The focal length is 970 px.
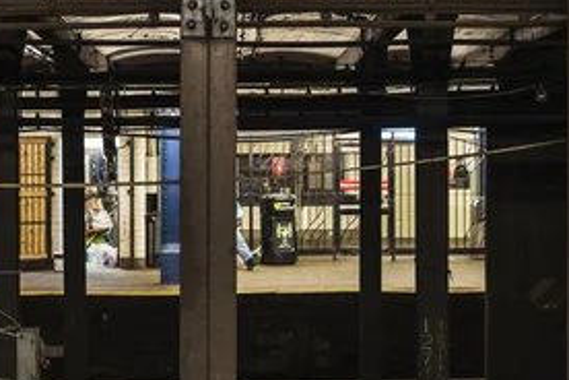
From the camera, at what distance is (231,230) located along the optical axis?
300cm

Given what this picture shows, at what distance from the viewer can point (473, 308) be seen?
10.5m

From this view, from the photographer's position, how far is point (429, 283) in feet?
17.8

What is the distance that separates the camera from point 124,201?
1690 cm

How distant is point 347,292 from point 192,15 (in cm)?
790

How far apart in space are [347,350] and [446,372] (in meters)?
5.16

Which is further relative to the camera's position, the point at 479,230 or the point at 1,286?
the point at 479,230

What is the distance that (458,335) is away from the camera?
10.4 m

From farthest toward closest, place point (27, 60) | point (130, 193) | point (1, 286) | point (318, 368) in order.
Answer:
point (130, 193)
point (318, 368)
point (27, 60)
point (1, 286)

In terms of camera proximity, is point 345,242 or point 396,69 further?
point 345,242

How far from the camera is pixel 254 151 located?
1671 centimetres

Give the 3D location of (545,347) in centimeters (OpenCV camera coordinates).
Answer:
(209, 126, 783)

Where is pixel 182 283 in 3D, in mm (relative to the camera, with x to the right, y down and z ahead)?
(-319, 293, 3015)

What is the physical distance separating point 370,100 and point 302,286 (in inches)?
223

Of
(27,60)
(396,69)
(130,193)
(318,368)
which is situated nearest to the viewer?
(396,69)

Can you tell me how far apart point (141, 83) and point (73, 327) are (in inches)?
82.6

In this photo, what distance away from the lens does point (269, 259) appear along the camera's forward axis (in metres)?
16.3

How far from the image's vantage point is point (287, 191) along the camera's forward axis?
16758mm

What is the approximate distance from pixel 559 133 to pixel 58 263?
36.4 feet

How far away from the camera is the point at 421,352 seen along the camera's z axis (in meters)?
5.45

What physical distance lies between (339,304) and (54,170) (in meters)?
6.94

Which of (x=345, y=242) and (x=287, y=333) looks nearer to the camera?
(x=287, y=333)

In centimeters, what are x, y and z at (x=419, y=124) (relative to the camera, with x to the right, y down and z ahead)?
(76, -37, 550)
